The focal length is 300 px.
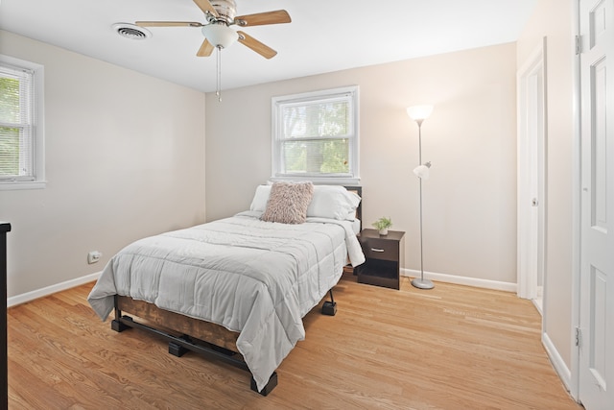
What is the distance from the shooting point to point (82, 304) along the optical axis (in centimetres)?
284

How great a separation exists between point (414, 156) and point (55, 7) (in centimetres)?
356

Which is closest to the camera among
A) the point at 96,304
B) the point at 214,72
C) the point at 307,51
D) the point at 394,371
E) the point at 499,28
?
the point at 394,371

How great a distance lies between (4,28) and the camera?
2688 mm

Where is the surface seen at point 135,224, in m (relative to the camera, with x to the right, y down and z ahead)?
(-2.22, 0.25, 3.90)

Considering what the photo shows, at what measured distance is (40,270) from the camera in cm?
302

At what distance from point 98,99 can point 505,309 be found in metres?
4.72

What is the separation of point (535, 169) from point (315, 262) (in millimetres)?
2292

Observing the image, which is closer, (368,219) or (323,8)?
(323,8)

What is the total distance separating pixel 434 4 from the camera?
2377 mm

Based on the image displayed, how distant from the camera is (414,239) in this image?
139 inches

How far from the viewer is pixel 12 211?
280 cm

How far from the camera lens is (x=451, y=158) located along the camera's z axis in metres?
3.31

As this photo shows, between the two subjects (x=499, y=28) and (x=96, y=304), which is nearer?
(x=96, y=304)

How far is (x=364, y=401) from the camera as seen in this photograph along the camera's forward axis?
1.62m

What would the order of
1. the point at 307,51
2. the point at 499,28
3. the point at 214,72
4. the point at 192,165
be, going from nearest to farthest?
the point at 499,28, the point at 307,51, the point at 214,72, the point at 192,165

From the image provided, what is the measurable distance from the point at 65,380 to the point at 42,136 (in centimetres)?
240

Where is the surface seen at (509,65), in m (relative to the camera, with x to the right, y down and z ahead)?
(2.04, -1.40, 3.03)

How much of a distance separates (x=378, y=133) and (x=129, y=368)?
10.6ft

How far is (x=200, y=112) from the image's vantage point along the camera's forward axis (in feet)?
15.7

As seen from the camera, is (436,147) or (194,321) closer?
(194,321)

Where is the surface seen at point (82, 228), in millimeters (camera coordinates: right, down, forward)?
(-2494, 255, 3342)

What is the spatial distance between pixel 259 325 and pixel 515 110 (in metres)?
3.14
